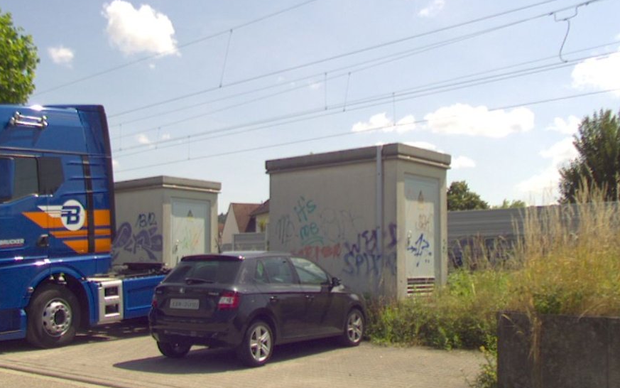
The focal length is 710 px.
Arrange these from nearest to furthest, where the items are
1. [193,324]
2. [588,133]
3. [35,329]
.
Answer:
[193,324], [35,329], [588,133]

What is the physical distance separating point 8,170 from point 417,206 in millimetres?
7041

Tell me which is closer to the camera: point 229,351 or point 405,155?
point 229,351

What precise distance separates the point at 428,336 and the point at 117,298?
5.17m

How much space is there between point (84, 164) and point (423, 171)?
6.03 metres

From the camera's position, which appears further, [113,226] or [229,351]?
[113,226]

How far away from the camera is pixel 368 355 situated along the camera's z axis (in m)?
9.78

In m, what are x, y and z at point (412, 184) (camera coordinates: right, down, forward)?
(1.82, -0.15, 12.96)

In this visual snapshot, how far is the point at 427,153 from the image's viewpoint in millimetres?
13201

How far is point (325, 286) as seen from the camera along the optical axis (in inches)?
410

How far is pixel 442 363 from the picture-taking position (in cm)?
914

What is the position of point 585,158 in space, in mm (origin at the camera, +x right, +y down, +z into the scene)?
(11991, -1437, 32492)

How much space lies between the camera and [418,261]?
12963 mm

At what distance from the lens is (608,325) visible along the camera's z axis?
5489 mm

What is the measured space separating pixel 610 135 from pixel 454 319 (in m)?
22.6

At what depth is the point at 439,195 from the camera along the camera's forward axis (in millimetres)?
13649

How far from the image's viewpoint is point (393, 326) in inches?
452

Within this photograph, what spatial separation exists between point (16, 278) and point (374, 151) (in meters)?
6.33

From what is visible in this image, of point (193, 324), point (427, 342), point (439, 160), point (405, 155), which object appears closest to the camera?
point (193, 324)

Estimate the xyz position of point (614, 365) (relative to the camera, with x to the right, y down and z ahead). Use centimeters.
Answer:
(226, 125, 544)

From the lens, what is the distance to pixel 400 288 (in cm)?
1230

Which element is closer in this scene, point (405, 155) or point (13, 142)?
point (13, 142)

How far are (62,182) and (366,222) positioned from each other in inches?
207
